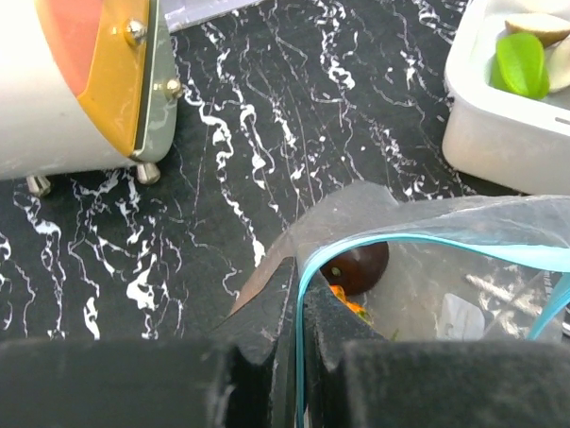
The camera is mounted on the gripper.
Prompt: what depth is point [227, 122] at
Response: ~50.0 centimetres

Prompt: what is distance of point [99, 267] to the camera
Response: ~43.4 centimetres

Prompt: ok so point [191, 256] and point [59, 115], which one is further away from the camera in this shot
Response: point [191, 256]

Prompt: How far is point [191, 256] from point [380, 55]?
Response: ~34.8 centimetres

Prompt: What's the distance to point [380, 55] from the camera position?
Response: ~52.5 centimetres

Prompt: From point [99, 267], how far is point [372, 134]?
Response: ~33.3 centimetres

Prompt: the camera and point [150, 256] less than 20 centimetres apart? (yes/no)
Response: no

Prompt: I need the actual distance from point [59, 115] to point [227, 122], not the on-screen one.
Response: ~21.5 centimetres

